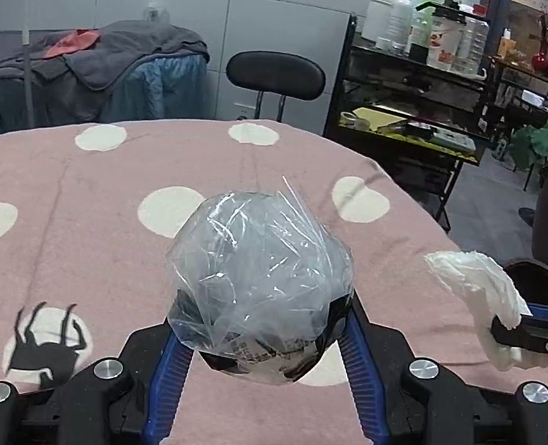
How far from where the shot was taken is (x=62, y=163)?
16.14 inches

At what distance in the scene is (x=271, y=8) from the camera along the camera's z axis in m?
1.215

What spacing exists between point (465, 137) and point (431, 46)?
0.714 ft

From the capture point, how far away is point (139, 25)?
3.424 ft

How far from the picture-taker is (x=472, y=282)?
6.67 inches

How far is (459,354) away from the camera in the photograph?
0.823 ft

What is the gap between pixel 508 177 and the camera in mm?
3083

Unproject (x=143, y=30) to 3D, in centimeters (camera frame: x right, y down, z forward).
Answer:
(-38.4, -55.8, 99.7)

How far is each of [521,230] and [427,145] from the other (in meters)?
2.070

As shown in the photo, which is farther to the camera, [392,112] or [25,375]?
[392,112]

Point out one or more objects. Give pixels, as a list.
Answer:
- crumpled clear plastic bag (257, 261)

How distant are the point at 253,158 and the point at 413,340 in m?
0.273

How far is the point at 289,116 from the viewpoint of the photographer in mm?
1273

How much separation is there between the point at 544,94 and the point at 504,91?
1.563 feet

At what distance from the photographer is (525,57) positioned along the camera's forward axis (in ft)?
11.271

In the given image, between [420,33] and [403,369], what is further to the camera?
[420,33]

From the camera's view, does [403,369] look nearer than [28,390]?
Yes

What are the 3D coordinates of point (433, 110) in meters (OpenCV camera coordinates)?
(0.377, -0.259, 0.834)
